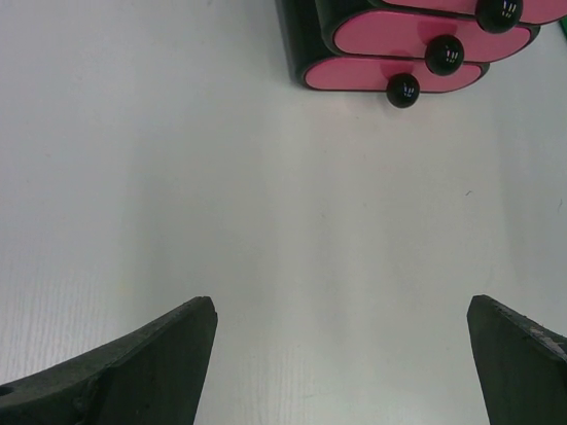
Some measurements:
What's the actual width across the black knob seen at (444,54)? Give it in cm. -> 2.9
Camera distance of the black knob seen at (444,54)? Give it in cm. -> 33.1
